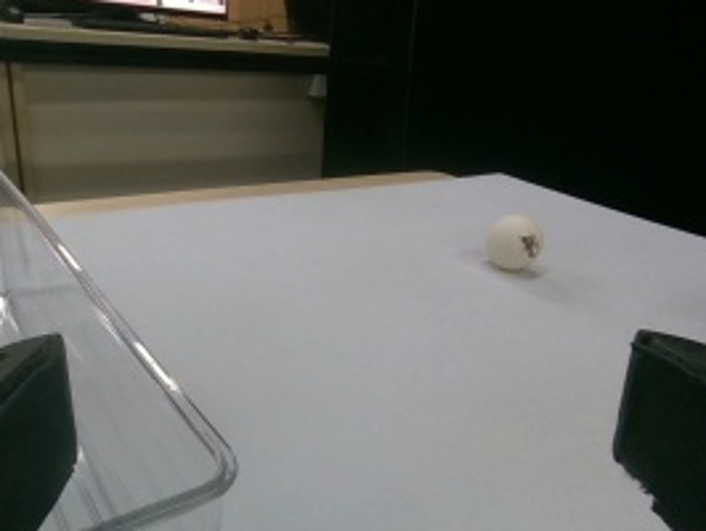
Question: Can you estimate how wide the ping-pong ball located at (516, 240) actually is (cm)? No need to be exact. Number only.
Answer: 4

